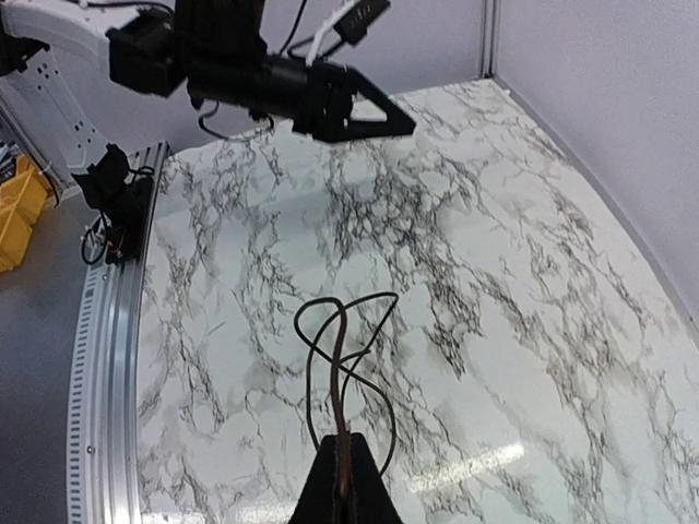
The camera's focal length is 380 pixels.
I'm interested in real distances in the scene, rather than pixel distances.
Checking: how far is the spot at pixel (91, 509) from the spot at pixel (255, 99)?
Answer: 19.8 in
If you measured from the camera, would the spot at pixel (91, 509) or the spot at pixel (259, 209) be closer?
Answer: The spot at pixel (91, 509)
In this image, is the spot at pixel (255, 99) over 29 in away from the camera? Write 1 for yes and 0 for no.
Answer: 0
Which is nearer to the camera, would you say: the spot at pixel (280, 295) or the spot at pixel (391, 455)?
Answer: The spot at pixel (391, 455)
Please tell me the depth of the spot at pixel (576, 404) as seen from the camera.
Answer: 12.8 in
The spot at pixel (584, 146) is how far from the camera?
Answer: 20.4 in
